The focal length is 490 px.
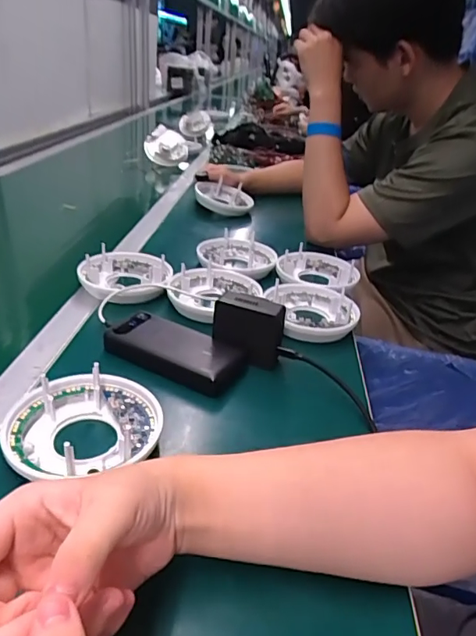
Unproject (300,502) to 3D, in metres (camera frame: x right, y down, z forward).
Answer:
(0.042, 0.124, 0.327)

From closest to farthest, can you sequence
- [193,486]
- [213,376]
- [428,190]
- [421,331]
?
[193,486] → [213,376] → [428,190] → [421,331]

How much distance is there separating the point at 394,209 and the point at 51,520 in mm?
717

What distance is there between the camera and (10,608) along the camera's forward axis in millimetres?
231

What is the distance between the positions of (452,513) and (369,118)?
0.920 metres

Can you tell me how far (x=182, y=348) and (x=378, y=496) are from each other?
0.870 feet

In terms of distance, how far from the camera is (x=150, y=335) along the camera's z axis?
1.801 ft

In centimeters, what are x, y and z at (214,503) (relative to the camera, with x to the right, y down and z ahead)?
(-1.5, 12.0, 31.5)

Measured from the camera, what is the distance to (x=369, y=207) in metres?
0.855

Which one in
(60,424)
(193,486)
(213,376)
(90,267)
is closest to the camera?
(193,486)

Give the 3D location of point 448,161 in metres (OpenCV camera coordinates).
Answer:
(0.346, -0.257, 0.799)

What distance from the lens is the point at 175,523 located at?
0.303 m

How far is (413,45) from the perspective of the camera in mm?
743

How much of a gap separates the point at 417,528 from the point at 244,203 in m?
0.805

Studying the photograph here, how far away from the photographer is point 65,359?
21.75 inches

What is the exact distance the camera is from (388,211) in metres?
0.815

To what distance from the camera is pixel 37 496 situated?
0.267m

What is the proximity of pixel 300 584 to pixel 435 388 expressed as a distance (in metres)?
0.669

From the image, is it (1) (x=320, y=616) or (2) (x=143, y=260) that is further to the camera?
(2) (x=143, y=260)

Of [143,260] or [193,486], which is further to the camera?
[143,260]

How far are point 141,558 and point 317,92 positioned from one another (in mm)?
722

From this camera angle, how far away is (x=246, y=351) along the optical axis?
54.5 cm
